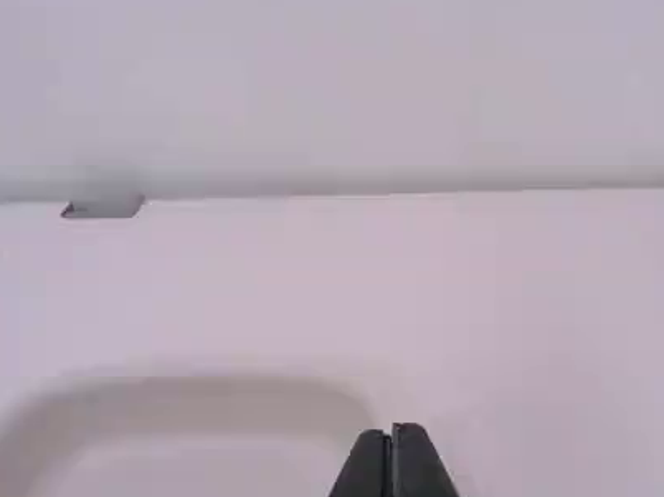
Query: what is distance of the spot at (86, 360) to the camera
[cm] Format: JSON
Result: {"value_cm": 41.0}
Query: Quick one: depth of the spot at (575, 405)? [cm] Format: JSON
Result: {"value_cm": 34.6}
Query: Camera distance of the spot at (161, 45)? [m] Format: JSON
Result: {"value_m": 0.536}
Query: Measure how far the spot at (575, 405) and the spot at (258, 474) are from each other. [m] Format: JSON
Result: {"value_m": 0.171}
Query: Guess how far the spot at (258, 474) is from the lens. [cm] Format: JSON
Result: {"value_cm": 32.4}
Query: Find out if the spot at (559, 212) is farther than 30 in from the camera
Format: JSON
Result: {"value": false}
